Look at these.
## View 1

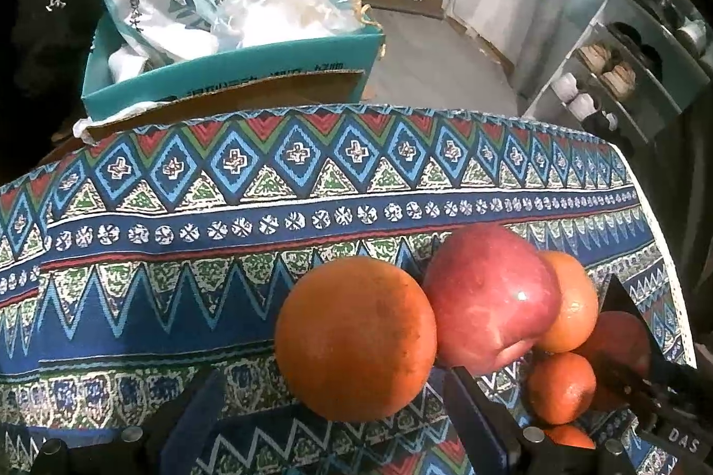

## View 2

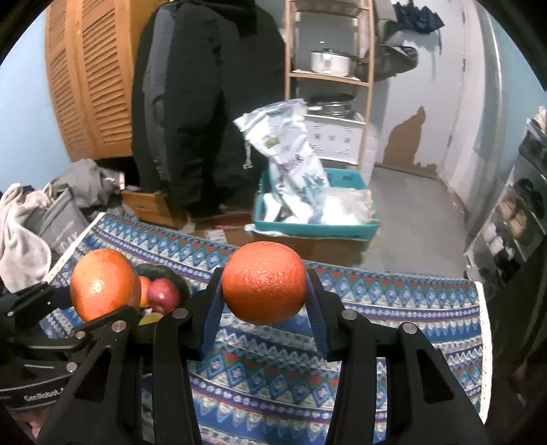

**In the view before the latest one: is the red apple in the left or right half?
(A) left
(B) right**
B

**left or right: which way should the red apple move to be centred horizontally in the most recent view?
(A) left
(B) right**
B

